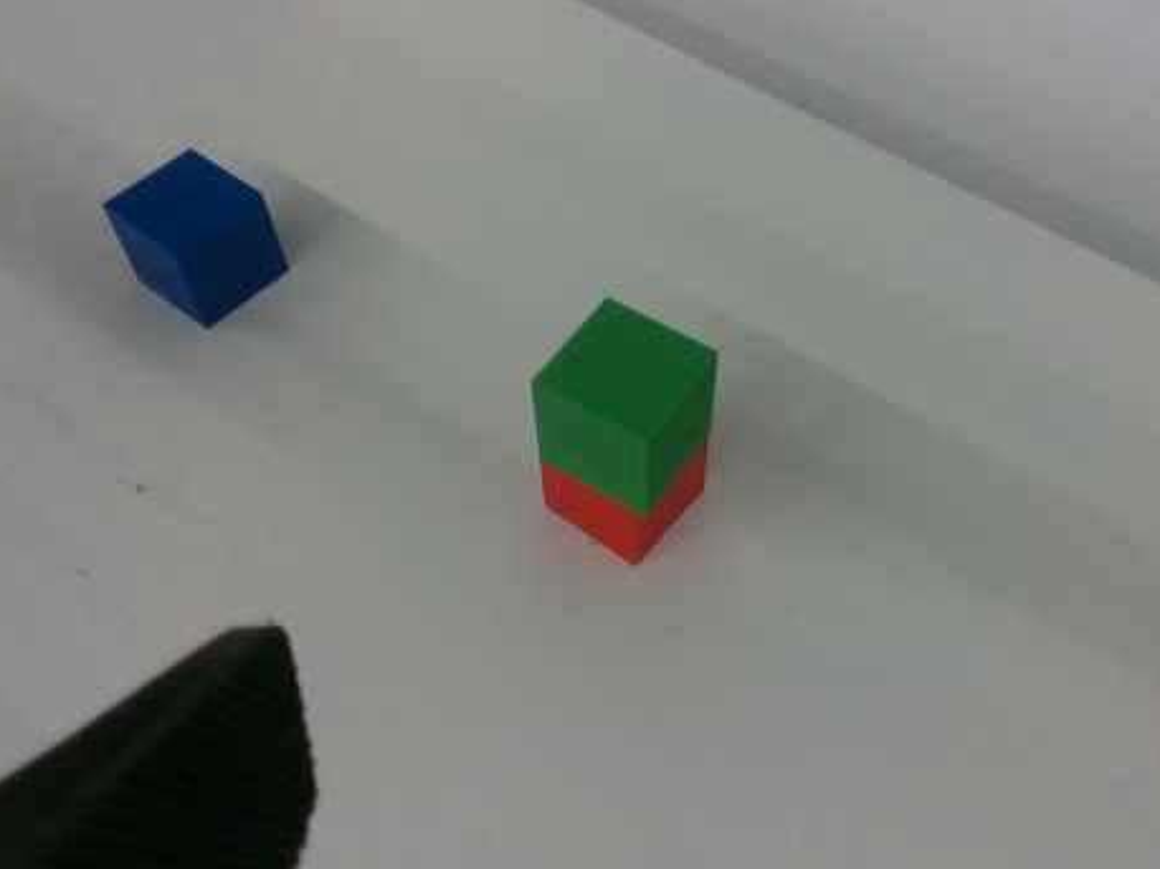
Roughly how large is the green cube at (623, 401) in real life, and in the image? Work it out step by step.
Real size ~ 7.1 cm
Endpoints: (579, 481), (665, 326)
Size in pixels = sqrt((665 - 579)**2 + (481 - 326)**2) = 177 px
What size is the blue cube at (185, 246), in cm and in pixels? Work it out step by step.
Real size ~ 6.9 cm
Endpoints: (140, 275), (262, 197)
Size in pixels = sqrt((262 - 140)**2 + (275 - 197)**2) = 145 px
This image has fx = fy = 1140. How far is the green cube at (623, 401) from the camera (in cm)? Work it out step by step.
Distance = focal length * real size / size in pixels = 1140 * 7.1 / 177 = 45.7 cm
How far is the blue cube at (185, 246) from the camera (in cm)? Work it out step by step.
Distance = focal length * real size / size in pixels = 1140 * 6.9 / 145 = 54.2 cm
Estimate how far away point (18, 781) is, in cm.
8.4
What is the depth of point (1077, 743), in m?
0.447
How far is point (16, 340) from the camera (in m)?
0.528
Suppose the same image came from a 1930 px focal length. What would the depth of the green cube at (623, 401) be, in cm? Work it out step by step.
Distance = focal length * real size / size in pixels = 1930 * 7.1 / 177 = 77.4 cm
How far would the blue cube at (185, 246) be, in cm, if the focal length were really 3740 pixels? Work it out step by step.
Distance = focal length * real size / size in pixels = 3740 * 6.9 / 145 = 178.0 cm
